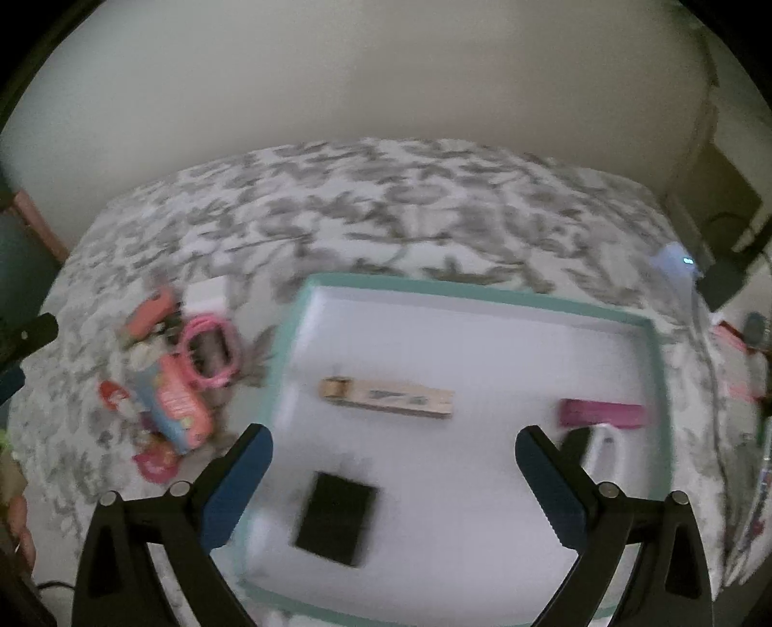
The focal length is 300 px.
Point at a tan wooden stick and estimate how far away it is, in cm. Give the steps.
Pixel: (386, 398)
Edges: (318, 388), (452, 403)
Size in the image = sqrt((452 - 318)^2 + (403 - 388)^2) = 135 px
Actual size: about 8.4 cm
Distance = focal length * actual size / size in the image = 300 * 8.4 / 135 = 18.7 cm
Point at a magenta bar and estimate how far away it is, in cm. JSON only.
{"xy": [603, 413], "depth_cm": 17.0}
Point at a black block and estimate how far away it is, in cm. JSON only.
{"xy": [336, 518], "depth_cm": 14.0}
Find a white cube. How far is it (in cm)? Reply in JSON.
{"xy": [208, 294], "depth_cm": 22.2}
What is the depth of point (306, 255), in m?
0.255
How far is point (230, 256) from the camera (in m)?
0.267
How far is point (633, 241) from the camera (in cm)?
25.9
